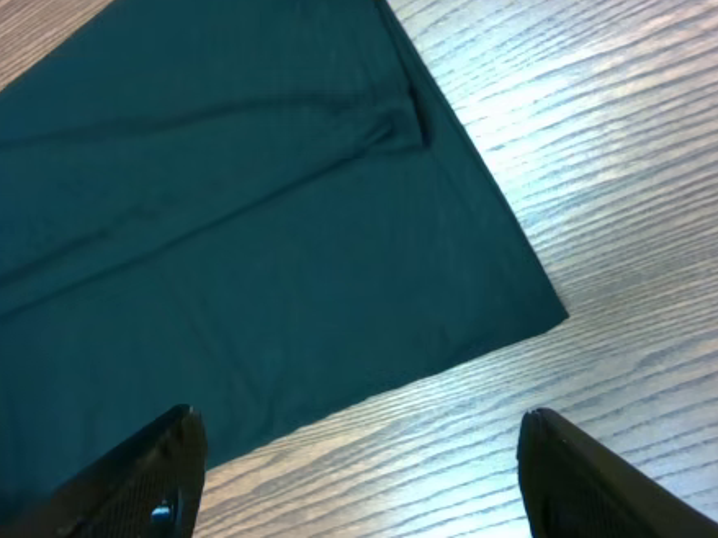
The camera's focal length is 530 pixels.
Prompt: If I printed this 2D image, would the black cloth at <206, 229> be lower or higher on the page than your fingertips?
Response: higher

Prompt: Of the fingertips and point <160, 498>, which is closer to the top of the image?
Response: the fingertips

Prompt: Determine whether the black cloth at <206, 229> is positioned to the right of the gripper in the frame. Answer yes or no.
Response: no

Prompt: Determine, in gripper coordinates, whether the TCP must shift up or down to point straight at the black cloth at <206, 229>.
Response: down

